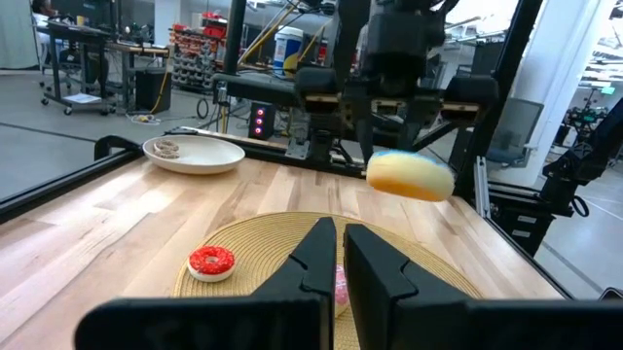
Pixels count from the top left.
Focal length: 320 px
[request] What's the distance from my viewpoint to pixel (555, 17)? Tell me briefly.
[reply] About 283.7 cm.
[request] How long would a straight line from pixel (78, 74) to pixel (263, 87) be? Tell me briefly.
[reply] Straight line: 373.3 cm.
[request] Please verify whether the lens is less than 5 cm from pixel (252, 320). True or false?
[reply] True
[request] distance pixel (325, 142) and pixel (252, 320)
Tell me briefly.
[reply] I get 73.7 cm.
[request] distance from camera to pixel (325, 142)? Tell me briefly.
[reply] That's 76.4 cm.
